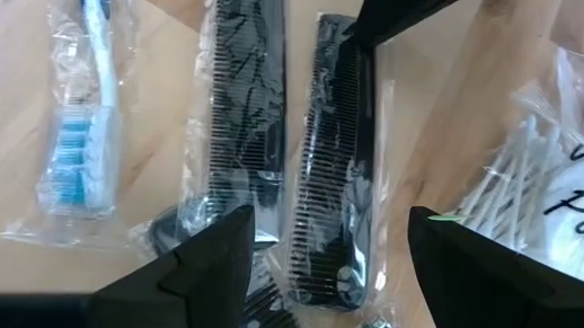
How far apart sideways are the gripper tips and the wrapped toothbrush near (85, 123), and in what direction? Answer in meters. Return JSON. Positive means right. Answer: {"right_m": -0.085}
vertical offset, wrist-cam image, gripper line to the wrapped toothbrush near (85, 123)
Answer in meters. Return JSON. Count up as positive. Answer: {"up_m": 0.022}
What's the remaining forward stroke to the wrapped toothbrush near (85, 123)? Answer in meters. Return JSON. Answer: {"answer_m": 0.028}
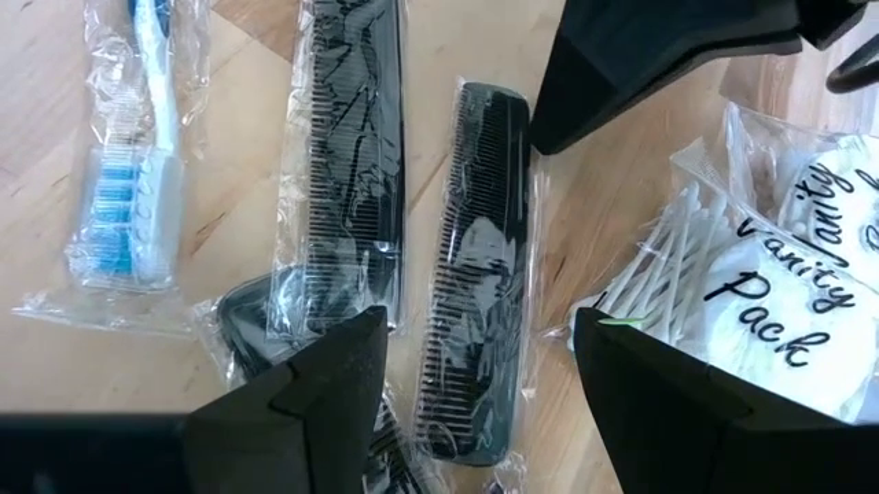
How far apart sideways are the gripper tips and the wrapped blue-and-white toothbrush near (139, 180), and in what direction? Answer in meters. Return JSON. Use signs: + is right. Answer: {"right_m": -0.091}
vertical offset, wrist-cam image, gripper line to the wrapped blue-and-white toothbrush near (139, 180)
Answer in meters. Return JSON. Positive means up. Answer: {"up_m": 0.031}
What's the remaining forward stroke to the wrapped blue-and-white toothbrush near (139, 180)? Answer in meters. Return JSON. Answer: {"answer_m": 0.022}
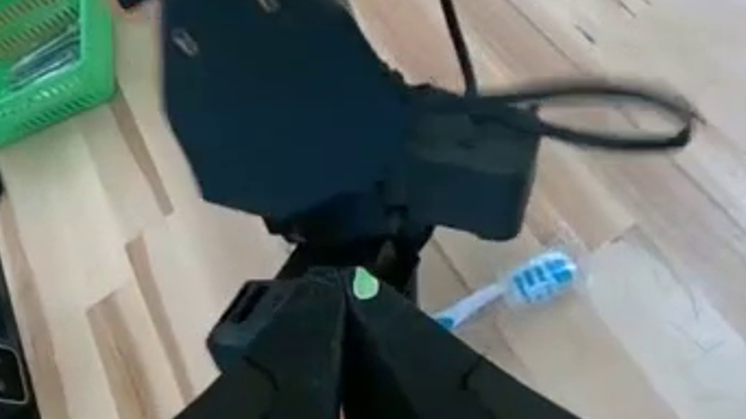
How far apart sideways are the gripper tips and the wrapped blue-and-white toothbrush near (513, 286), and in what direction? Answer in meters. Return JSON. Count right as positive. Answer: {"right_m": 0.112}
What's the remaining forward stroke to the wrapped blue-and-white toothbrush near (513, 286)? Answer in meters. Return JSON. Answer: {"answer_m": 0.226}
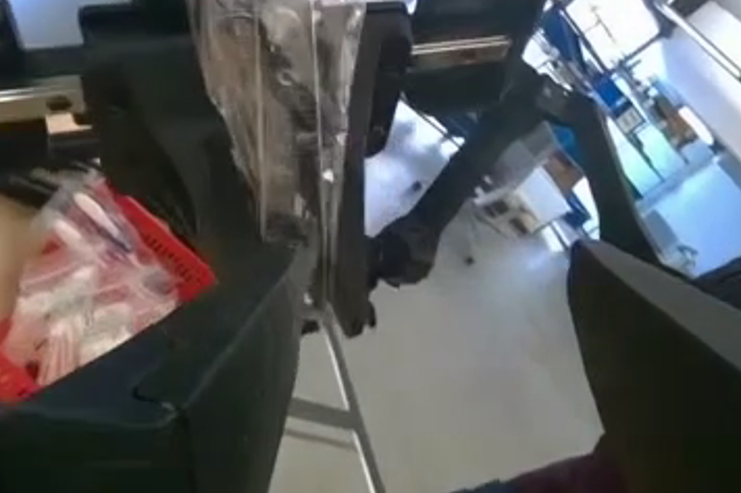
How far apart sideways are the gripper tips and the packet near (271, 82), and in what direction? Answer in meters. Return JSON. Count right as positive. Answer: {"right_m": -0.034}
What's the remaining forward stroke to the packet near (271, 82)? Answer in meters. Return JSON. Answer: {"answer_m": 0.040}
